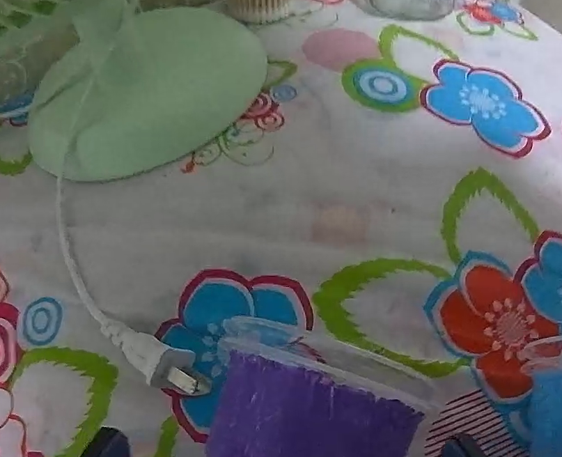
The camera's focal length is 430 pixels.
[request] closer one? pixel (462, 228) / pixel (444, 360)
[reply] Pixel (444, 360).
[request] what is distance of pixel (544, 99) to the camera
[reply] Around 26.0 centimeters.
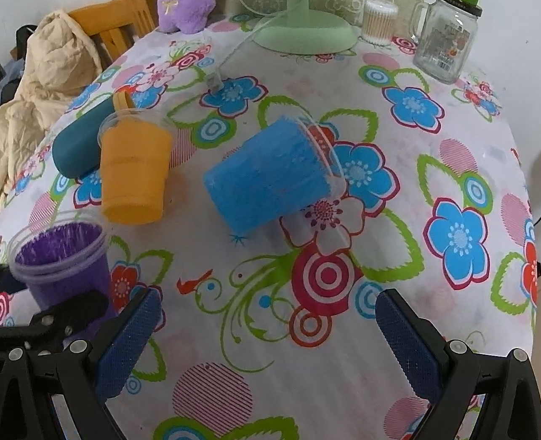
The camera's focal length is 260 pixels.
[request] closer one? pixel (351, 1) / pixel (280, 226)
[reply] Pixel (280, 226).
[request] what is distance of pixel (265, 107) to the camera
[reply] Around 26.6 centimeters.
